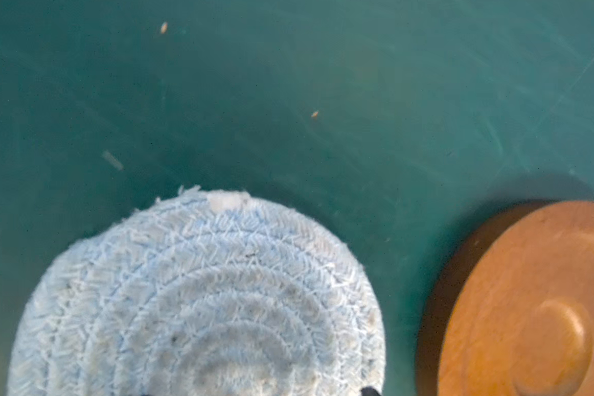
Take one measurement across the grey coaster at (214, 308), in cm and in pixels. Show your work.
Physical size ≈ 10.5 cm
Opposite edges: (16, 336), (384, 336)
Size in the image = 384 − 16 = 368 px
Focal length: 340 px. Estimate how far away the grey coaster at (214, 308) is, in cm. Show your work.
Distance from the camera = focal length × physical size / size in the image = 340 × 10.5 / 368 = 9.7 cm
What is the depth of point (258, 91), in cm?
10.1
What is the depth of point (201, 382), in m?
0.097
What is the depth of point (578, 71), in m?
0.131
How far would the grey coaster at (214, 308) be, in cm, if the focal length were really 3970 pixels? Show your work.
Distance from the camera = focal length × physical size / size in the image = 3970 × 10.5 / 368 = 113.3 cm
